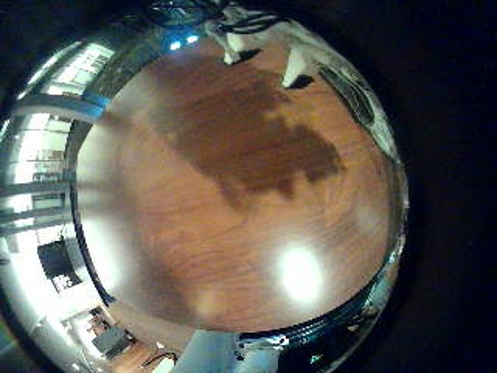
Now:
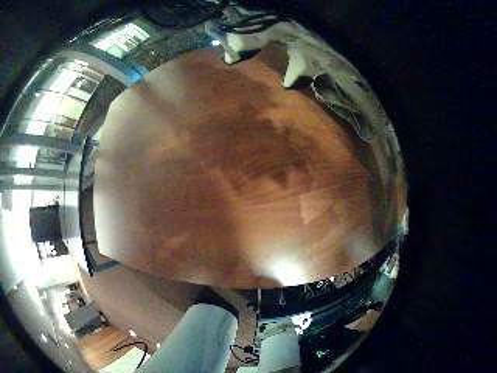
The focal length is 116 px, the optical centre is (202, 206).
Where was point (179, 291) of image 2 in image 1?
hidden
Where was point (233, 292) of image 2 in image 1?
hidden
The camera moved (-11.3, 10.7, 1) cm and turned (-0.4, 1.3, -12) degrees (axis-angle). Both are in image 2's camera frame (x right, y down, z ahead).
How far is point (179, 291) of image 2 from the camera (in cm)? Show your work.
Match in image 1: hidden, so can't triangulate
Depth by eye ≈ 107.6 cm
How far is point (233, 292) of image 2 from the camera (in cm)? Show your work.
Match in image 1: hidden, so can't triangulate
Depth by eye ≈ 88.0 cm
